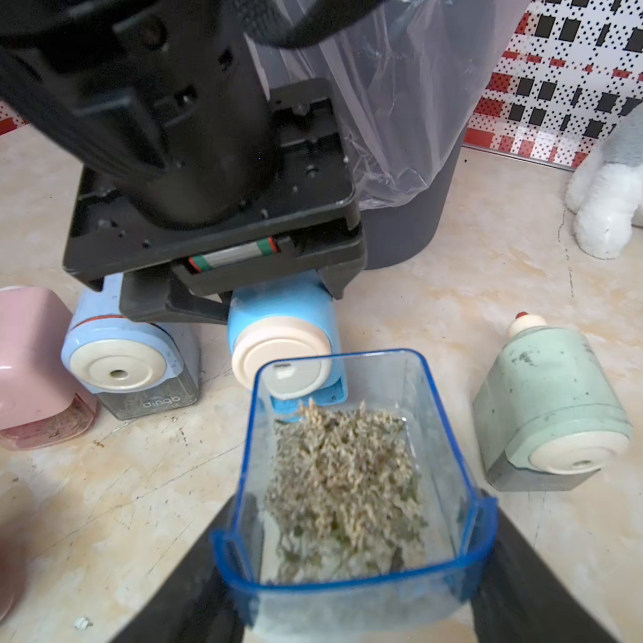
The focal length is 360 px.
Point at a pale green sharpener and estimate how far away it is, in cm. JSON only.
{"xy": [552, 420], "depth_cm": 18.3}
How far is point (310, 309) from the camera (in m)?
0.17
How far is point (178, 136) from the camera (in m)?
0.10
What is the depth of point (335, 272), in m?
0.16
